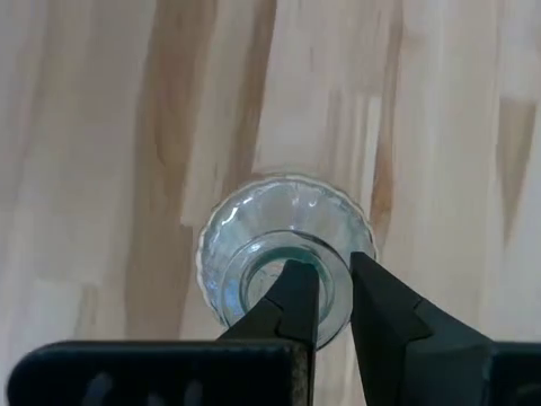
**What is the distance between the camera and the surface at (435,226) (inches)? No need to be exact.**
~10 in

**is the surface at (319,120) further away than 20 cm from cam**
Yes

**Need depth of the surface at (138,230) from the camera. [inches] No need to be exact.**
~10 in

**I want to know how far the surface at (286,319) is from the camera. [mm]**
~66 mm

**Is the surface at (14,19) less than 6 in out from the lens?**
No

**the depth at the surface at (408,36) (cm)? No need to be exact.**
~27 cm

